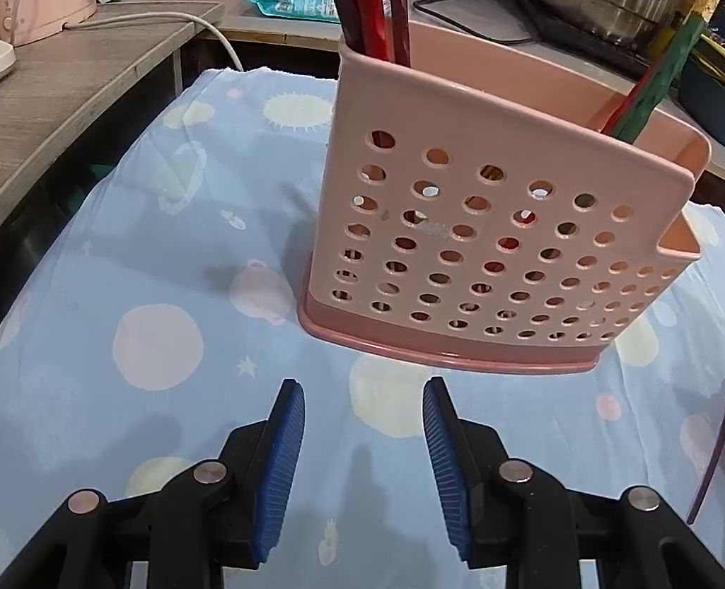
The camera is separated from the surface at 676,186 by 126 millimetres.
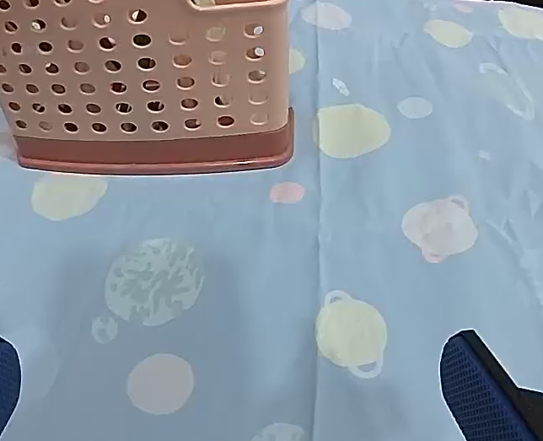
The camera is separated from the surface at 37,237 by 280 millimetres.
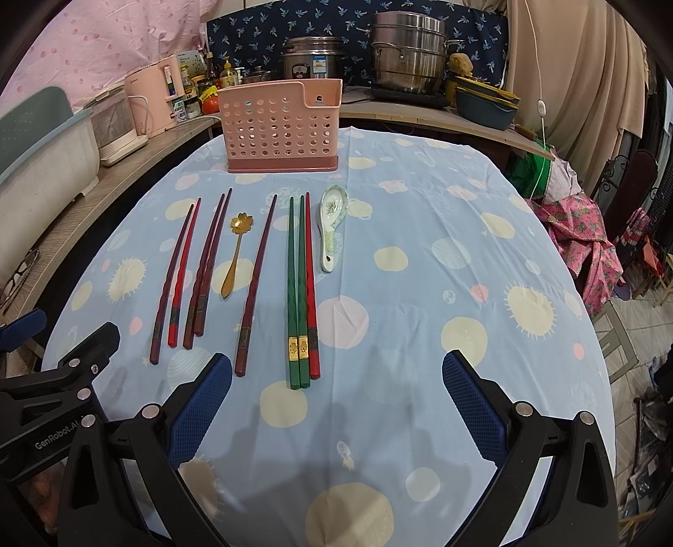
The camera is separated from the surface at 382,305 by 219 millimetres.
